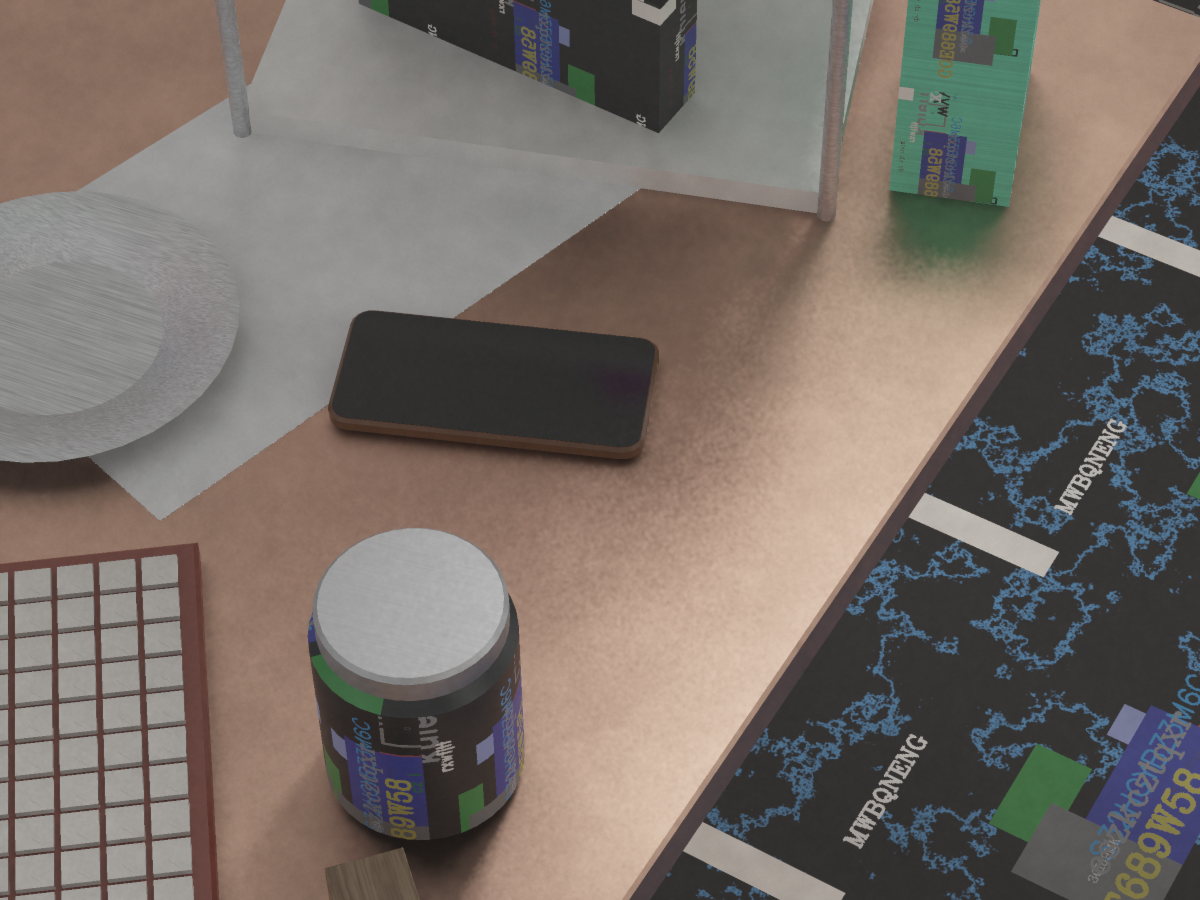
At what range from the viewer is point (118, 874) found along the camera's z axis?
47.17 inches

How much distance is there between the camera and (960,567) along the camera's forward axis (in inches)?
87.81

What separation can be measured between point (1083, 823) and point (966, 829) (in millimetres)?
85

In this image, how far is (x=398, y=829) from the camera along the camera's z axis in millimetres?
1216

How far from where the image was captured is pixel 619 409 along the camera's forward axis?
1371 mm

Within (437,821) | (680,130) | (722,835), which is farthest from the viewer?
(722,835)

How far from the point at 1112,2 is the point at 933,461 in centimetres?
33.8

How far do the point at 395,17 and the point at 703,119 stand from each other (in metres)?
0.180

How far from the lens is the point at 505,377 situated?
1.385 metres

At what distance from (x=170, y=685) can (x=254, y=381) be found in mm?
193

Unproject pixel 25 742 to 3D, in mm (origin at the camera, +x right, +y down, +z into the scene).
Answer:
(-248, 126, 1244)

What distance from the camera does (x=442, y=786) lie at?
3.910 ft

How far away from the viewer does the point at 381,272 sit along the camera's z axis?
4.729ft

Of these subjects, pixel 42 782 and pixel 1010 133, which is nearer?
pixel 42 782

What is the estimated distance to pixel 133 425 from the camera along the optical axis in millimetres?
1360

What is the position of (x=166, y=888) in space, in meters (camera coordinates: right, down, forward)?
(-0.180, 0.182, 1.194)

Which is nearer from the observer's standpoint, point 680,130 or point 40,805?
point 40,805
